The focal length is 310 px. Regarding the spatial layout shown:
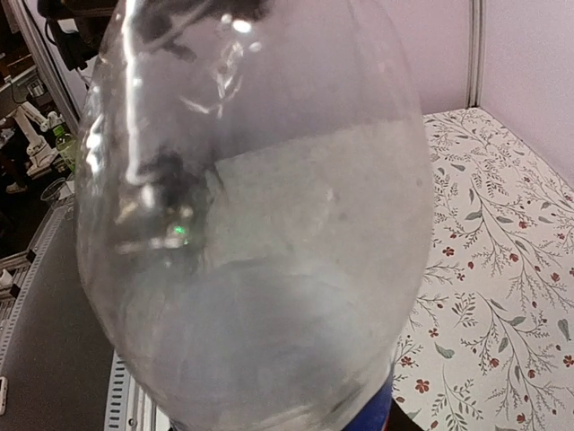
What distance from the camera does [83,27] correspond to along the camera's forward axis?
0.556 feet

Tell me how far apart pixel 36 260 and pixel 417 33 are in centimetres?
109.6

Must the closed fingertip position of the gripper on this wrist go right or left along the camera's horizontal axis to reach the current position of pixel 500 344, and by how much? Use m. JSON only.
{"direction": "right", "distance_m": 0.256}

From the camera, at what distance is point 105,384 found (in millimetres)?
344

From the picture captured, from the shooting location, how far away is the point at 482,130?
1.939 ft

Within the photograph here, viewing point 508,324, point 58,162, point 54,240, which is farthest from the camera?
point 58,162

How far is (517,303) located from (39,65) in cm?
100.9

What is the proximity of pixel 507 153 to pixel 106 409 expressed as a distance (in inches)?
33.23

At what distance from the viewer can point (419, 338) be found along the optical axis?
0.323 m

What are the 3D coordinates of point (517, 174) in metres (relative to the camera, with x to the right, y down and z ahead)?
(0.440, -0.075, 0.471)

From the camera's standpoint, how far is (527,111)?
1.678 ft

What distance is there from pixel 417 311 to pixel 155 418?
361mm

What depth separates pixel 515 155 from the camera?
0.508 m

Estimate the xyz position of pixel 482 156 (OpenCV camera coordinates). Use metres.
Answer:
(0.393, -0.116, 0.528)

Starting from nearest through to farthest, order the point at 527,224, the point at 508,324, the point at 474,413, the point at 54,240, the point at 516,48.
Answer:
1. the point at 474,413
2. the point at 508,324
3. the point at 527,224
4. the point at 516,48
5. the point at 54,240

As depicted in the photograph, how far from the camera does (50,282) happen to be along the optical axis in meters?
0.526

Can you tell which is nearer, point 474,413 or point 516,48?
point 474,413

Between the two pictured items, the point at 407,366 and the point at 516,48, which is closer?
the point at 407,366

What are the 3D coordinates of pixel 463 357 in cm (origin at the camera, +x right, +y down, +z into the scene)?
(20.4, 16.8, 29.0)

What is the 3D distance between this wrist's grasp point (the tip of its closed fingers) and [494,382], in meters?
0.316

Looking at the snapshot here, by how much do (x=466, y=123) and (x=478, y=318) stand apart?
0.498 metres

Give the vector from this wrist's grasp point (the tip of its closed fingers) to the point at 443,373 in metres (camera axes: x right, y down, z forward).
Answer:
(0.175, 0.129, 0.190)

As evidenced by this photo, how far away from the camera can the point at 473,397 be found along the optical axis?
0.253m

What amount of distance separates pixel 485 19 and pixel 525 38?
0.465 feet

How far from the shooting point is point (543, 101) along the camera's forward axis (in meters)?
0.452

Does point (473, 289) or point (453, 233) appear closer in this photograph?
point (473, 289)

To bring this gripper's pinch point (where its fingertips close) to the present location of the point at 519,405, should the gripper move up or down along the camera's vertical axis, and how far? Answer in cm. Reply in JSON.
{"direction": "down", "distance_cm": 16.1}
